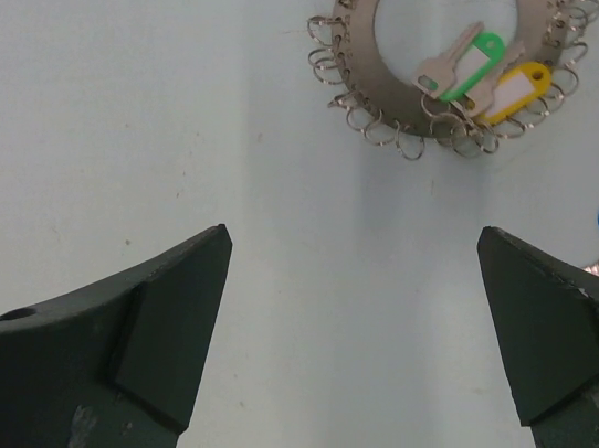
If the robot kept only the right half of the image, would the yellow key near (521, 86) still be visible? yes
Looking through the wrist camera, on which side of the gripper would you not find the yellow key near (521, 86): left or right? left
